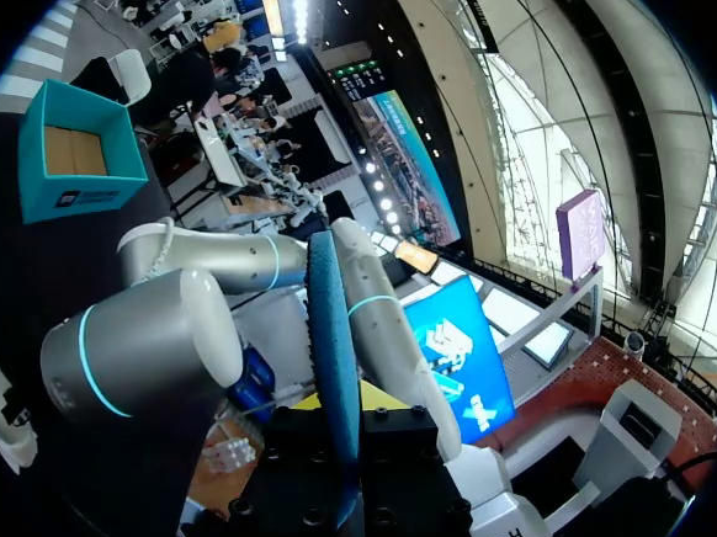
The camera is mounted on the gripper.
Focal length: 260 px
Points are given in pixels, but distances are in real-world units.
Now find how far the point at x=455, y=302 is from the point at x=488, y=373. Tell me briefly.
Answer:
Estimated: 49 centimetres.
Tell me the distance from the viewpoint to the point at x=345, y=138. Tell me briefly.
Answer:
I'd estimate 615 centimetres.
Which is closer to where the photo was taken from, the point at x=191, y=338 or the point at x=295, y=226? Tell me briefly.
Answer:
The nearer one is the point at x=191, y=338.
